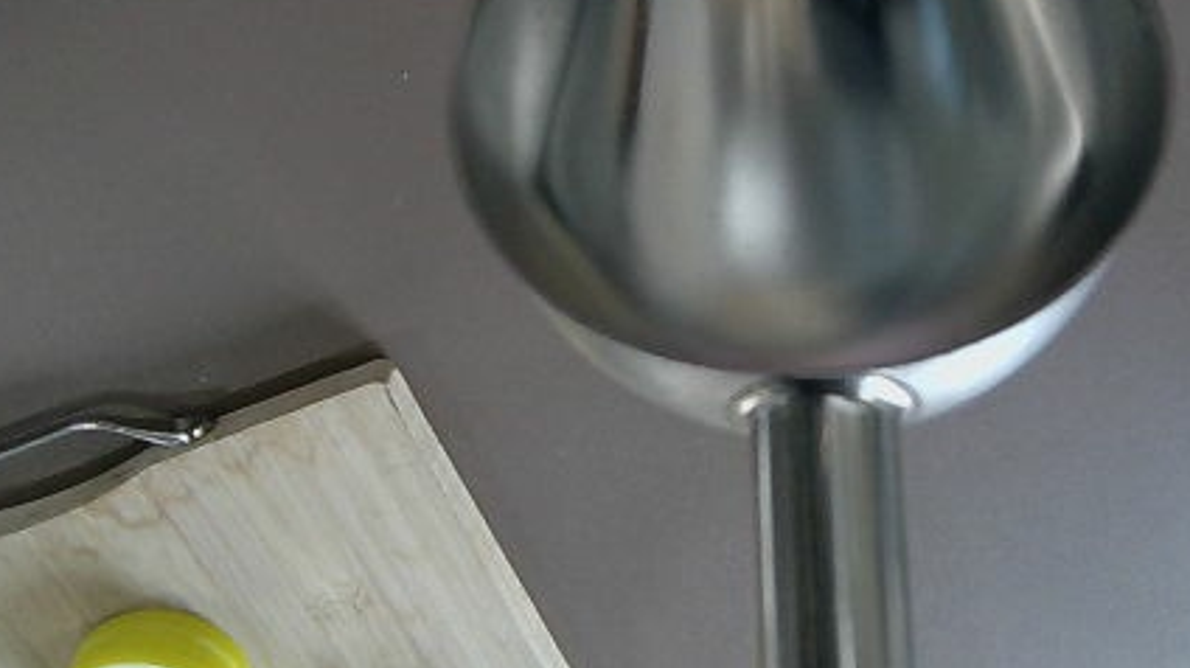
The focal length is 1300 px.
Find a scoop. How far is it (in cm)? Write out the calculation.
Pixel: (812, 99)
Edges: (476, 207), (1026, 358)
Size in pixels = sqrt((1026 - 476)^2 + (358 - 207)^2) = 570 px
Actual size: about 6.5 cm
Distance = focal length * actual size / size in pixels = 1300 * 6.5 / 570 = 14.8 cm
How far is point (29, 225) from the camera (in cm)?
37.9
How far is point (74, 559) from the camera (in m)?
0.412
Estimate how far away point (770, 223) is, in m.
0.135
